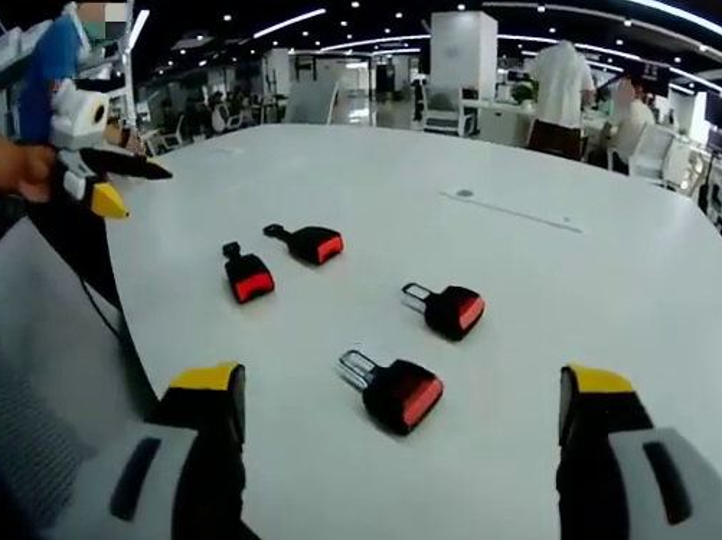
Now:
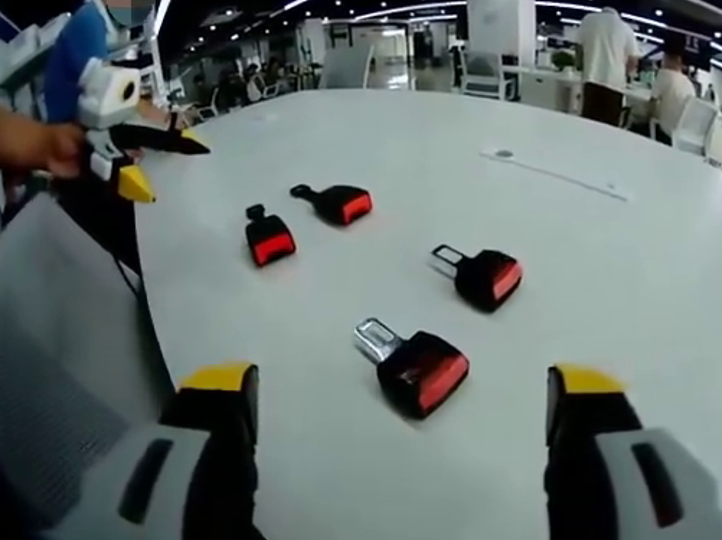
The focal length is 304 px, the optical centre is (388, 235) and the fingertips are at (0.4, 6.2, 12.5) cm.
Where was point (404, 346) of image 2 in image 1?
[384, 373]
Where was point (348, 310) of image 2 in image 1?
[327, 343]
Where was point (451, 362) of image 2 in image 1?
[428, 384]
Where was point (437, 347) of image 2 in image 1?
[414, 372]
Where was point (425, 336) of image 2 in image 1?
[403, 363]
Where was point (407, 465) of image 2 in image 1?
[395, 477]
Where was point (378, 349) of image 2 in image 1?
[361, 377]
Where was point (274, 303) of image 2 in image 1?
[257, 337]
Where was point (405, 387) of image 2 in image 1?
[391, 406]
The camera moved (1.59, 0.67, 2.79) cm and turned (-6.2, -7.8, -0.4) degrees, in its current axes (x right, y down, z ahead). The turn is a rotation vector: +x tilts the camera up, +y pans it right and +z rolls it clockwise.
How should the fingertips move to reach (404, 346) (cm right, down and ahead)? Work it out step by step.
Same point in image 1: (384, 373)
Lens distortion: small
Corrected for the turn = (384, 373) rotated by (6.2, 7.8, 0.4) degrees = (424, 336)
Disparity in x = 424 - 404 = 20 px
Pixels from centre = 424 - 388 = 36 px
Depth = (focal length * move right - pixels from centre * move ahead) / disparity = (304 * 1.59 - 36 * 2.79) / 20 = (483.36 - 100.44) / 20 = 382.92 / 20 = 19.1 cm
Right of the camera: about 1.1 cm
Down from the camera: about 7.3 cm
From the fingertips = (right, down, depth) - fingertips = (1.1, 7.3, 19.1) - (0.4, 6.2, 12.5) = (0.7, 1.1, 6.6) cm
Between the fingers? no
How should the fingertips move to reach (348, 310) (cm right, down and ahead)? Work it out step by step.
Same point in image 1: (327, 343)
Lens distortion: too large to triangulate
Depth by eye: about 26.0 cm
Right of the camera: about -3.5 cm
Down from the camera: about 6.6 cm
From the fingertips = (right, down, depth) - fingertips = (-3.5, 6.6, 26.0) - (0.4, 6.2, 12.5) = (-3.9, 0.4, 13.5) cm
Between the fingers? no
